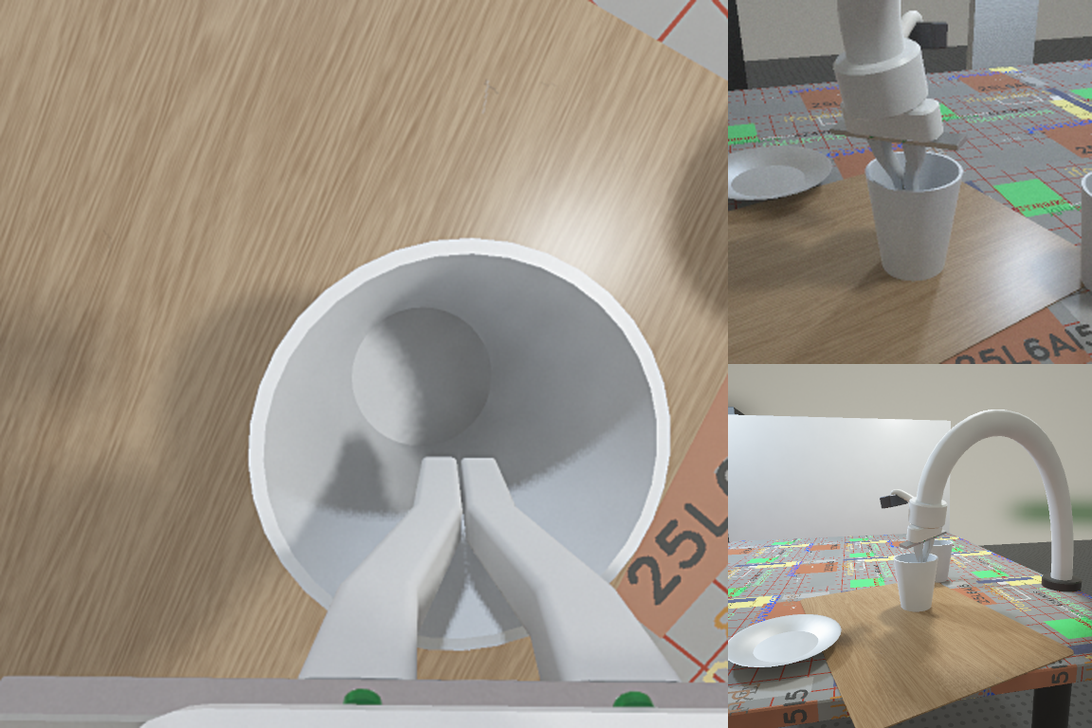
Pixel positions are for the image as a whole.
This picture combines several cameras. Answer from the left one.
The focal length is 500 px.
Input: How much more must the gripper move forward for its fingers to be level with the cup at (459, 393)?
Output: 8.0 centimeters.
